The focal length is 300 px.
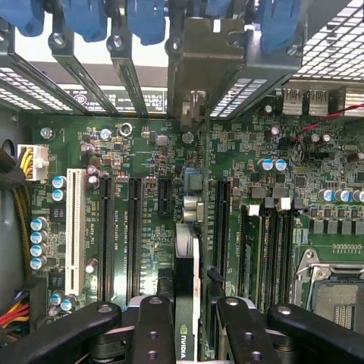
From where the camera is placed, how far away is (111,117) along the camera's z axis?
0.692 feet

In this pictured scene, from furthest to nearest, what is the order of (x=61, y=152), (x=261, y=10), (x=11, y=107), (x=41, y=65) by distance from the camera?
(x=61, y=152) → (x=11, y=107) → (x=41, y=65) → (x=261, y=10)

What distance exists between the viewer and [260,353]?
7.7 centimetres

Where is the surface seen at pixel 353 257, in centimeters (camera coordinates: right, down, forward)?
(12.7, 5.7, 22.2)

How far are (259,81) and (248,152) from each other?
3.80 inches

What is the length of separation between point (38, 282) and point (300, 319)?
0.567 ft

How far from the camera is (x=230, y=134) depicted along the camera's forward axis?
0.216 m

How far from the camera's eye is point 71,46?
0.102m

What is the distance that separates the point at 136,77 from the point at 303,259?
175 millimetres

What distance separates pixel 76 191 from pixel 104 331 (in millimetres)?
127

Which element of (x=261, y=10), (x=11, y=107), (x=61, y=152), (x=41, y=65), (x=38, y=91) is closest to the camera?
(x=261, y=10)

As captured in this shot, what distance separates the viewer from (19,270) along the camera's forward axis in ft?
0.670

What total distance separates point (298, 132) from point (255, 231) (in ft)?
0.254

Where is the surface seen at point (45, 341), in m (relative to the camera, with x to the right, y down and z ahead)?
(-0.037, 0.043, 0.078)

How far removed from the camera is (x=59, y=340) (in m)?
0.079

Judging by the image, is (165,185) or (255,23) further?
(165,185)

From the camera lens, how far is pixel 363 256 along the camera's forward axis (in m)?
0.223

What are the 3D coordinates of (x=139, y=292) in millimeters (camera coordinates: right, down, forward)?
(-31, 80, 214)

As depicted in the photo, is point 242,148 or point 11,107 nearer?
point 11,107

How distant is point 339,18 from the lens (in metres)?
0.110

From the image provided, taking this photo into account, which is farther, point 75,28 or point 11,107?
point 11,107

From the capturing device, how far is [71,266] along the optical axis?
0.199m

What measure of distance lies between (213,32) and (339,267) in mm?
195
